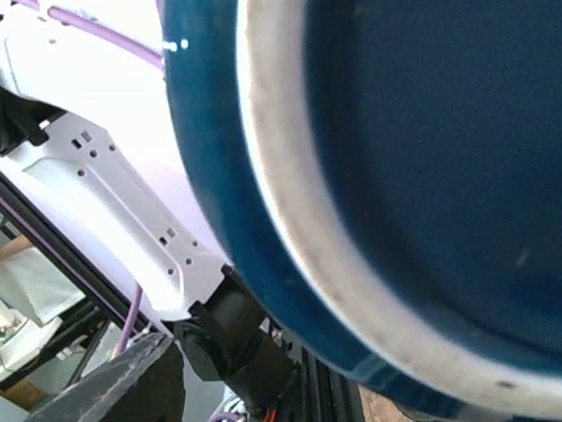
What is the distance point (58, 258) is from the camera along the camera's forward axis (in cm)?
80.8

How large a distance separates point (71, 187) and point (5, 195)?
0.415m

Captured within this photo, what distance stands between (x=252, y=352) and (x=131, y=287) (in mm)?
408

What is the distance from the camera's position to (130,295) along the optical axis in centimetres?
86.2

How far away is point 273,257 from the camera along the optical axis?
0.046 metres

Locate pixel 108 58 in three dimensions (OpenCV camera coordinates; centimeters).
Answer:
(-10.4, -9.2, 31.4)

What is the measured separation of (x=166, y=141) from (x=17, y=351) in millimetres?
1232

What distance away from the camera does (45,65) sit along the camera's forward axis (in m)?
0.332

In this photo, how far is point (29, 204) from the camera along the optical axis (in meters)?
0.791

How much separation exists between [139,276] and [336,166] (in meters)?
0.448

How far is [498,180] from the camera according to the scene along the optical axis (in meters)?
0.046

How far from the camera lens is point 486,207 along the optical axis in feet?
0.153

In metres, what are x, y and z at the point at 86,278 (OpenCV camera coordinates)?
(-0.298, 0.102, 0.826)

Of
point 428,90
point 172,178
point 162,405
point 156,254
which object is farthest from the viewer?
point 172,178

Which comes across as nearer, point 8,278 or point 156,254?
point 156,254

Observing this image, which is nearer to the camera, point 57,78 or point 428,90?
point 428,90

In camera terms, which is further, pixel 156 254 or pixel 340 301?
pixel 156 254

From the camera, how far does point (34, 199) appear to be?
31.03 inches

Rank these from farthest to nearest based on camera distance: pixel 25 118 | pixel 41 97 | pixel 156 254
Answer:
1. pixel 156 254
2. pixel 25 118
3. pixel 41 97

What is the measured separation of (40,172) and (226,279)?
0.181 m

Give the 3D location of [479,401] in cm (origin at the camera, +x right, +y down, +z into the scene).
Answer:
(2.0, 1.9, 5.1)

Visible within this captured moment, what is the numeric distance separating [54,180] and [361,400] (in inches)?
12.56

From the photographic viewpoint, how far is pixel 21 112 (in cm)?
38.4
